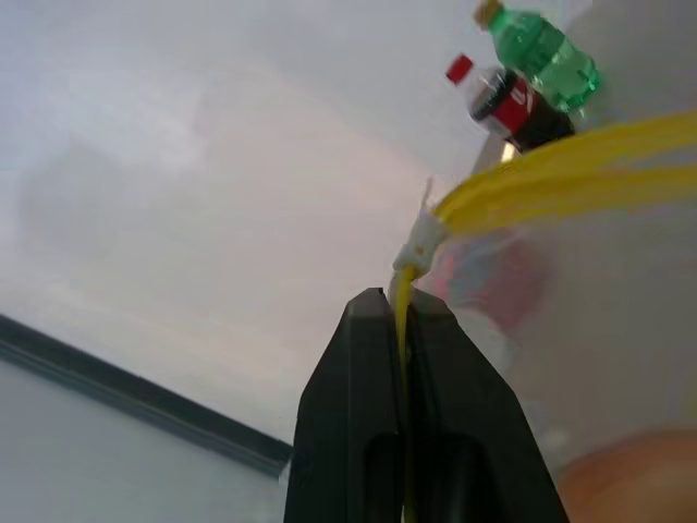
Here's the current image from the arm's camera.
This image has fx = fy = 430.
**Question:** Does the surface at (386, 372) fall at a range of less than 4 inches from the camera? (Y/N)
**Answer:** Y

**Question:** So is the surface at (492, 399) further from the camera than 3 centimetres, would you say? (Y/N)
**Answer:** Y

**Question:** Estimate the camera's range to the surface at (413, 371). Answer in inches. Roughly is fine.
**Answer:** The depth is 3 inches.

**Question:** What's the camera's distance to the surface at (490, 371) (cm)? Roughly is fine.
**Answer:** The depth is 7 centimetres.

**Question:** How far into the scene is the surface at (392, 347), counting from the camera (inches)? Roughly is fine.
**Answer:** Approximately 3 inches.

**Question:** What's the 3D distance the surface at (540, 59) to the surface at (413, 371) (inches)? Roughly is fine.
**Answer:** Looks like 19 inches.

